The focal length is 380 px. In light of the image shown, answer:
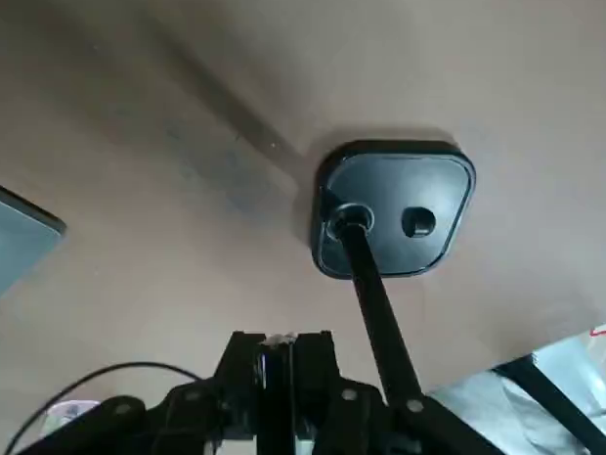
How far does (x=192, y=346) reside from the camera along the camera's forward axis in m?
0.420

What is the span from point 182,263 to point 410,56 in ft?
0.784

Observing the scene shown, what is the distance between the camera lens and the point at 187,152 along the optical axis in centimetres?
25.7

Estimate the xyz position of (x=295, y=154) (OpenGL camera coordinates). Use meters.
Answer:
(-0.005, 0.052, -0.269)

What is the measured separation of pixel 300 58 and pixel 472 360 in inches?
19.17

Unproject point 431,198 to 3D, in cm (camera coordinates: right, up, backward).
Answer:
(9.8, 2.2, -28.9)

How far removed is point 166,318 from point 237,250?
0.396 feet

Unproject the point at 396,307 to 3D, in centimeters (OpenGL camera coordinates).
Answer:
(10.3, -8.9, -41.6)

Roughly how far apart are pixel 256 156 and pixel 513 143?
0.637 feet

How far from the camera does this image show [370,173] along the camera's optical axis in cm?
26.8

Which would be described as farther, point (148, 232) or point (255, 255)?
point (255, 255)

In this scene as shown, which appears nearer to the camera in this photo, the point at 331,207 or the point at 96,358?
the point at 331,207

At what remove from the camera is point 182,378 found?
466mm

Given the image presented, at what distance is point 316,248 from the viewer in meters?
0.315

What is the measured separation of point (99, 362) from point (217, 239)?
0.234 m

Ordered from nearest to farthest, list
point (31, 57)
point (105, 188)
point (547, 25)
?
point (31, 57) → point (547, 25) → point (105, 188)

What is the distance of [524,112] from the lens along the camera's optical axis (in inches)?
10.53

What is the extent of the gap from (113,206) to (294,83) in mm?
160

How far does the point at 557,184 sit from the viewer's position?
12.57 inches

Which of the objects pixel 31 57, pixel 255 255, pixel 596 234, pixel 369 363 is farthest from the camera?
pixel 369 363

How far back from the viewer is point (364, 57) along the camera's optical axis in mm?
229

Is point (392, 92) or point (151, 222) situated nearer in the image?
point (392, 92)

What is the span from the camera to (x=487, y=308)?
1.448 ft
